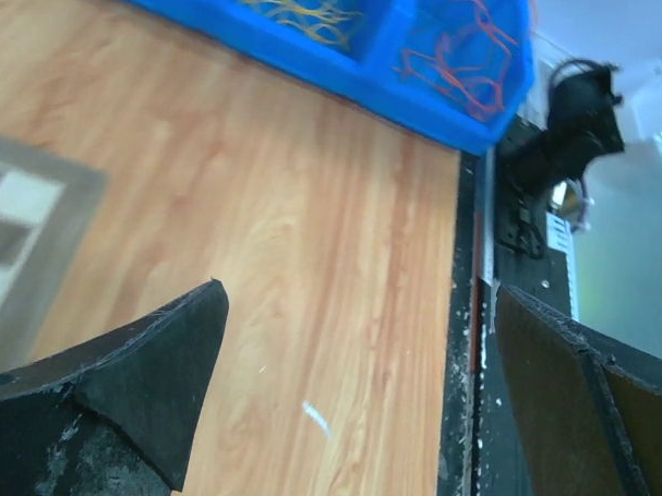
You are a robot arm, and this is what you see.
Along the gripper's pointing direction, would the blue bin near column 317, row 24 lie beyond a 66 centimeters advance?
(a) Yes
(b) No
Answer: b
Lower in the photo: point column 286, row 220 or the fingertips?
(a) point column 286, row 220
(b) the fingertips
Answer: b
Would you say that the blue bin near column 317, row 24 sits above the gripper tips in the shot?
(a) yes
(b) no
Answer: a
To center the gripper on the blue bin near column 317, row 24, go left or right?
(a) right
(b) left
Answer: b
